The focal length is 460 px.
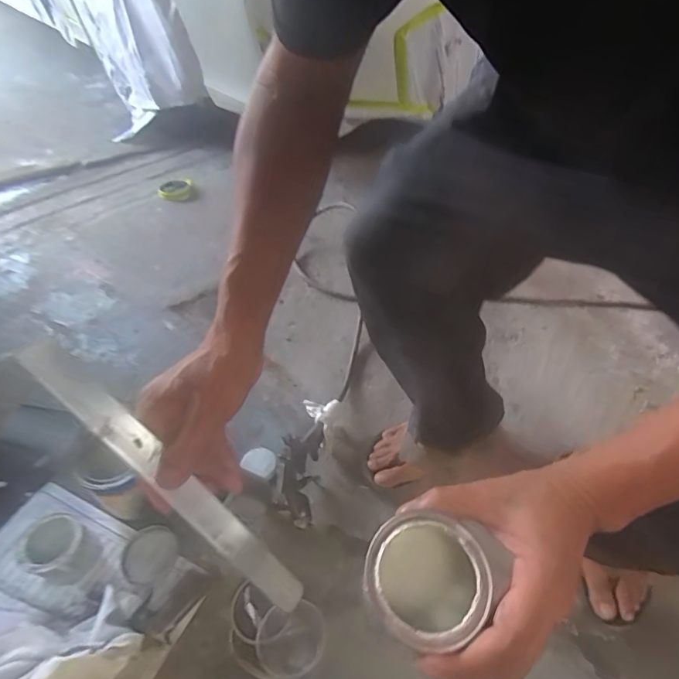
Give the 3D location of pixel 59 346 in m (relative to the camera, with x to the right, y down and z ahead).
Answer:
(-0.560, 0.014, 0.959)

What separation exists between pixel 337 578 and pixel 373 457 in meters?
0.200

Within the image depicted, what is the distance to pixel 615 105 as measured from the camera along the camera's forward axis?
37.4 cm

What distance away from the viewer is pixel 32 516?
0.731 metres

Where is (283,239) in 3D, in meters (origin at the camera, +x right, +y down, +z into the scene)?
(-0.048, -0.089, 0.406)

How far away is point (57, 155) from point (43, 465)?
131.0 cm

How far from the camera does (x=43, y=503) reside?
0.737m

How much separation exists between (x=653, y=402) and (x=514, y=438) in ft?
1.044

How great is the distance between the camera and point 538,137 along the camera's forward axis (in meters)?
0.406

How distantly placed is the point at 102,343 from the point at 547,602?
0.949m

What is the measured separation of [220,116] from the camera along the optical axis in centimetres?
145.8

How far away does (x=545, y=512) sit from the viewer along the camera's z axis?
0.929 feet

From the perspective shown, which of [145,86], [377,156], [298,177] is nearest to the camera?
[298,177]

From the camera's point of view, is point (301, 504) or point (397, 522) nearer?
point (397, 522)

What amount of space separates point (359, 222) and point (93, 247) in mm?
949

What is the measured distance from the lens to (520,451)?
841mm

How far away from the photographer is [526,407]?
89.9cm

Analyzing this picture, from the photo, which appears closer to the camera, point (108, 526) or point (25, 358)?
point (108, 526)

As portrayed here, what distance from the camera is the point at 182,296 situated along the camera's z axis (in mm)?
1085

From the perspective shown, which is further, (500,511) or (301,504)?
(301,504)

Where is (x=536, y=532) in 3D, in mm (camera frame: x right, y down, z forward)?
(121, 118, 273)

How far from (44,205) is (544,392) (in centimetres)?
147.0

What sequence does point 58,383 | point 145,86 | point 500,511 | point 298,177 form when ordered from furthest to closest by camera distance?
point 145,86 → point 58,383 → point 298,177 → point 500,511
